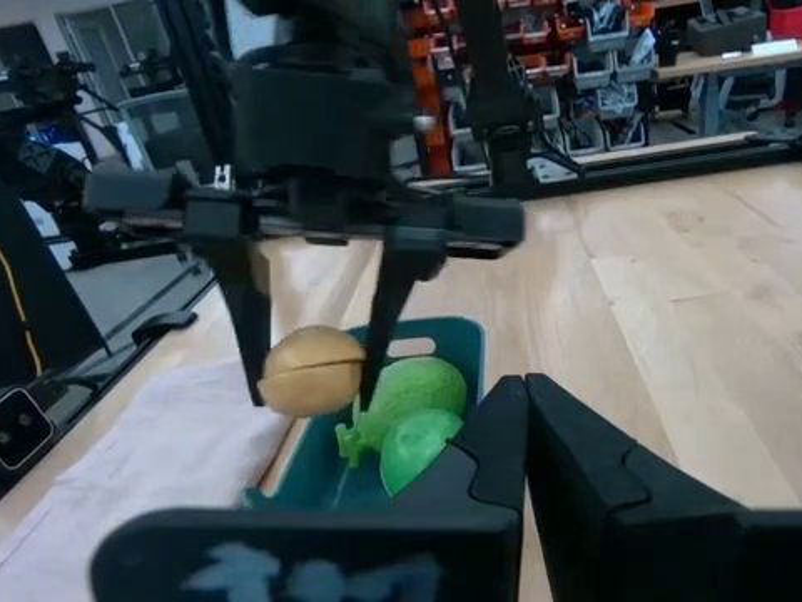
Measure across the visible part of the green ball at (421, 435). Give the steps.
Actual span: about 4.6 cm
Endpoints: (381, 476), (445, 412)
Apparent span = sqrt((445 - 381)^2 + (476 - 412)^2) = 91 px
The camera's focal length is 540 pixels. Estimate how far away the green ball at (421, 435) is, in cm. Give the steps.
Distance from the camera = focal length * actual span / apparent span = 540 * 4.6 / 91 = 27.3 cm
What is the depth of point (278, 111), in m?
0.18
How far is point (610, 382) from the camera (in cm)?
35.5
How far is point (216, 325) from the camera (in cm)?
52.9
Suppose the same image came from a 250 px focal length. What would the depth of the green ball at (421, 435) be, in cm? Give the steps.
Distance from the camera = focal length * actual span / apparent span = 250 * 4.6 / 91 = 12.6 cm
